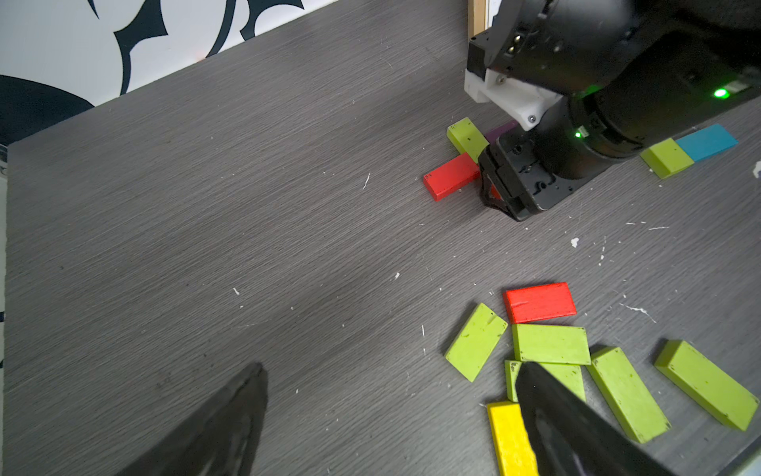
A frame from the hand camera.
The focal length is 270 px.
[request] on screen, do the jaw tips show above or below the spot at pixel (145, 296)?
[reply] The jaw tips appear below the spot at pixel (145, 296) in the photo.
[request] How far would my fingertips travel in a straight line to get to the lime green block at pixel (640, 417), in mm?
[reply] The fingertips are 254 mm from the lime green block at pixel (640, 417).
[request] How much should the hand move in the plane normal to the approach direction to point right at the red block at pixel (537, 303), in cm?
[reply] To line the gripper up with the red block at pixel (537, 303) in its own frame, it should move 14.2 cm right and 8.5 cm down.
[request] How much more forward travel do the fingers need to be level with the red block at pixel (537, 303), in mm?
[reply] Still 132 mm.
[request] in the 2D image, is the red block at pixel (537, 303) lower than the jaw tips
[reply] No.
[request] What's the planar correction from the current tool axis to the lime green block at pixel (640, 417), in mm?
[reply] The alignment correction needed for the lime green block at pixel (640, 417) in the tool frame is 204 mm right and 137 mm down.
